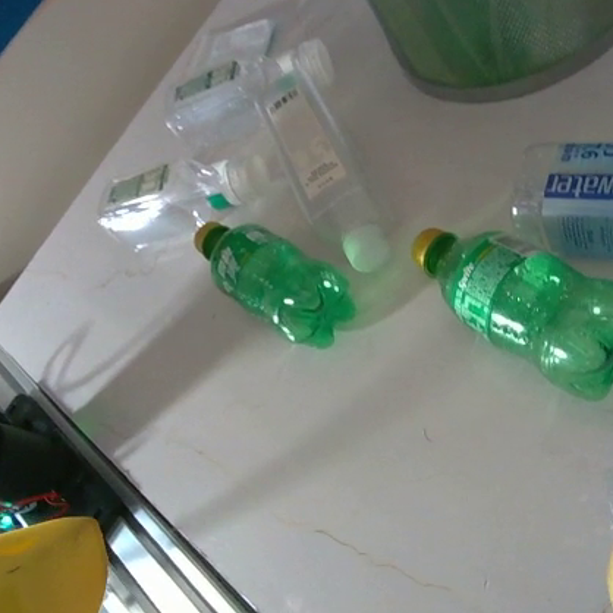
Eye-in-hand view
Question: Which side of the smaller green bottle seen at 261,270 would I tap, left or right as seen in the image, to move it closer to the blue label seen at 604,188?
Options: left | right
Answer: left

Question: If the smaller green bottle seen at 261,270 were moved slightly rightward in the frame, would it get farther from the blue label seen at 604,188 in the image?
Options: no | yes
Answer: no

